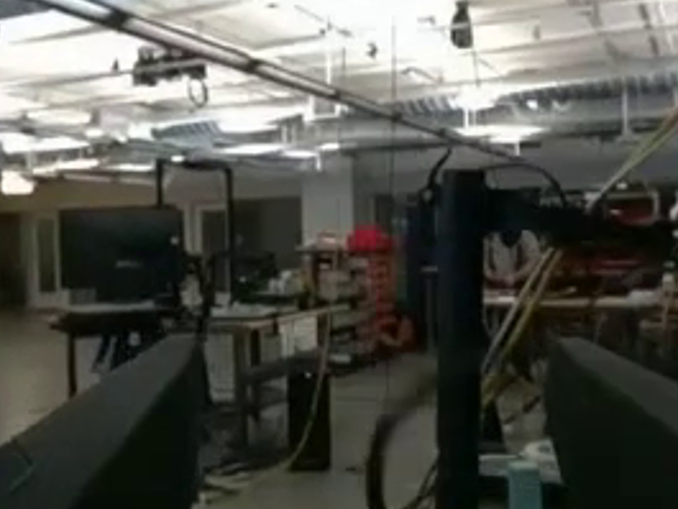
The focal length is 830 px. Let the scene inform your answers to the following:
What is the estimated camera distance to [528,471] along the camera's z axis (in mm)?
971

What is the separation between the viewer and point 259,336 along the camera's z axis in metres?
4.888

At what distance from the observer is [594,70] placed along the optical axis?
5680mm

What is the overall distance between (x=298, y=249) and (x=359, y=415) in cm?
117.8

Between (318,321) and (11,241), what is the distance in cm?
241.5

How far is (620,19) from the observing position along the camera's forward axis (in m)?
5.527

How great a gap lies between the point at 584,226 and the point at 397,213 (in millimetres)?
4668

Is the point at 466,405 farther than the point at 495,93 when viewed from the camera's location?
No

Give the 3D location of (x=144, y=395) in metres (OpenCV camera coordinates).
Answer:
(-0.020, 0.014, 0.085)

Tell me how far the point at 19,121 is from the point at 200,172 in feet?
4.269

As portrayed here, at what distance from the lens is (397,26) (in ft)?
18.330

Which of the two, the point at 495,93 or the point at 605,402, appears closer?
the point at 605,402

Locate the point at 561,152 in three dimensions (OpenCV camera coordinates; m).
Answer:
(1.512, -0.704, 5.714)

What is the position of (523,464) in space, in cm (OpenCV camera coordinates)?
(21.8, 24.9, 100.5)

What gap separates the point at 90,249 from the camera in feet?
14.192

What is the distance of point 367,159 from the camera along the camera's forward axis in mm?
5690

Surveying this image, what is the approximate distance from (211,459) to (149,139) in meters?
2.337

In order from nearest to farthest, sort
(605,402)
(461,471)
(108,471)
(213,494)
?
(108,471)
(605,402)
(461,471)
(213,494)

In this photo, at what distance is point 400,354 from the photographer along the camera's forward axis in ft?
19.287

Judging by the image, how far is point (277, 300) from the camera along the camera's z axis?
210.03 inches

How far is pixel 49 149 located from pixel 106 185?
0.463m

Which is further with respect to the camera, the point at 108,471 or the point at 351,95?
the point at 351,95

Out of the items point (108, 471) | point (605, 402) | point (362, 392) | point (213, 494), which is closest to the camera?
point (108, 471)
